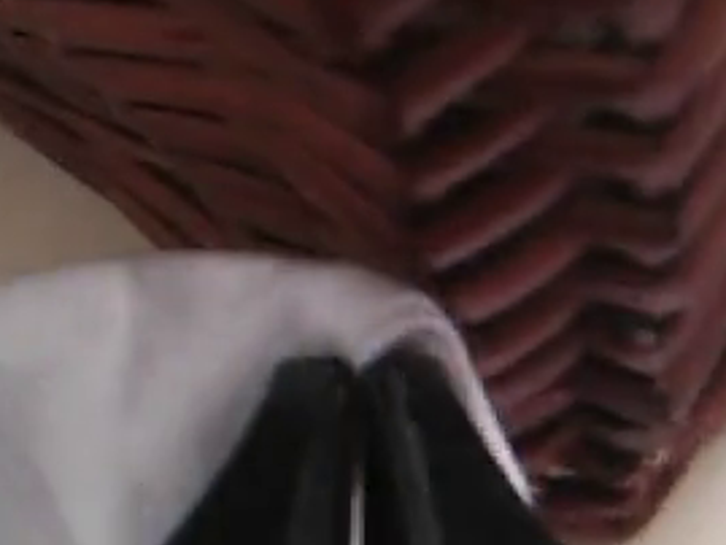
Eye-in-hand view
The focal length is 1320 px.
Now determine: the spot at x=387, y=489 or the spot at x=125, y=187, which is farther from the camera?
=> the spot at x=125, y=187
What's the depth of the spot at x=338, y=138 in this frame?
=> 0.116 m
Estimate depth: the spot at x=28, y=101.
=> 0.236 m
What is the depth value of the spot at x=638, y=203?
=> 0.121 m
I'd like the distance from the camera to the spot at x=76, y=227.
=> 0.255 m
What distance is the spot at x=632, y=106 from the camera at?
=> 0.105 m
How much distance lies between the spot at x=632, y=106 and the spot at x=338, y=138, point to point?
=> 0.026 m
